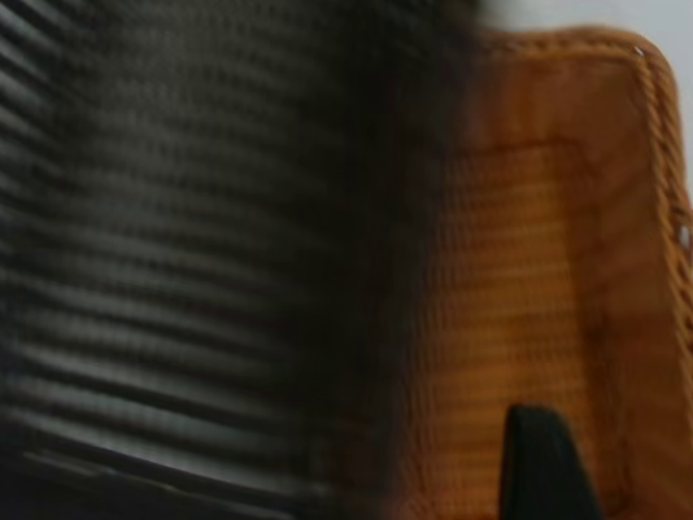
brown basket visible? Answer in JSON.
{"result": true}
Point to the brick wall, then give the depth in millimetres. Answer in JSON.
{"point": null, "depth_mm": null}
